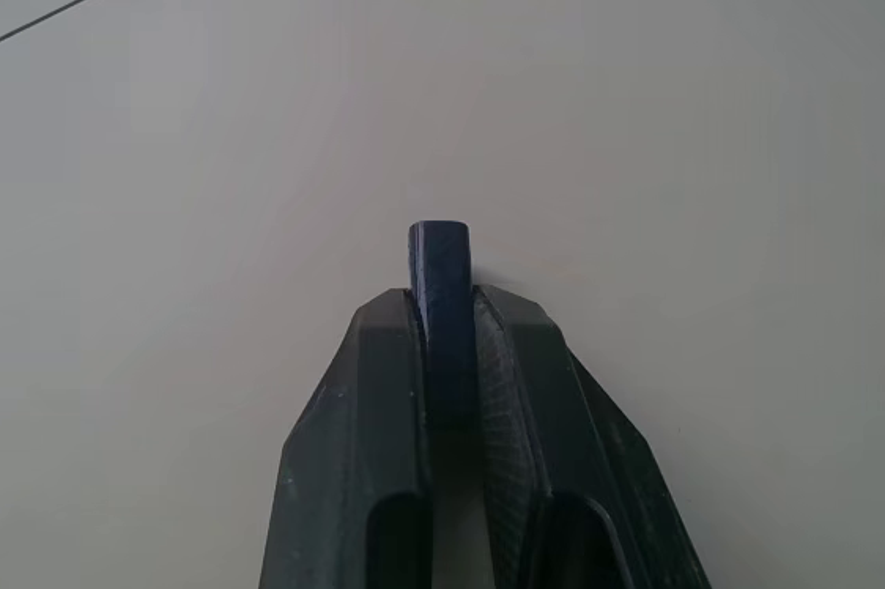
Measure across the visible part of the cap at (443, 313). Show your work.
Real size ≈ 3.2 cm
Endpoints: (437, 221), (452, 427)
Size in pixels = sqrt((452 - 437)^2 + (427 - 221)^2) = 207 px
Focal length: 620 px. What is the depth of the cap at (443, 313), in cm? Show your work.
Depth = focal length * real size / size in pixels = 620 * 3.2 / 207 = 9.6 cm
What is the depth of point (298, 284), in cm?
10.6
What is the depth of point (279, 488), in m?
0.06
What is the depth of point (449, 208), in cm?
11.5
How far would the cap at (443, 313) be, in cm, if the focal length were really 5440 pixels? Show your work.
Depth = focal length * real size / size in pixels = 5440 * 3.2 / 207 = 84.1 cm
